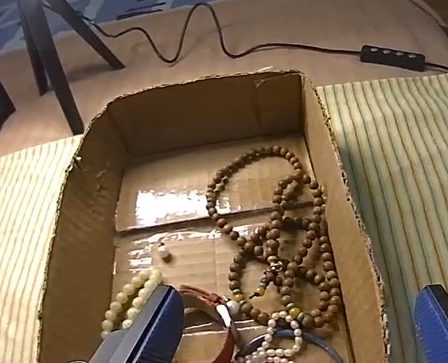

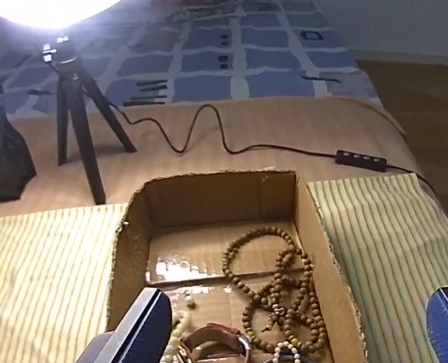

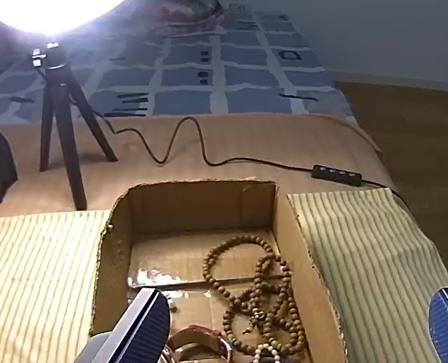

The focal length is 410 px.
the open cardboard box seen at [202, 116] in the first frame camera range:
32.4cm
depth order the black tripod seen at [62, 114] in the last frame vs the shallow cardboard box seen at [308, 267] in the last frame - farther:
the black tripod
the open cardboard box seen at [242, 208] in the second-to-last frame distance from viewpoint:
42.8cm
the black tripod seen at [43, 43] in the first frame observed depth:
37.2cm
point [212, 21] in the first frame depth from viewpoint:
50.6cm
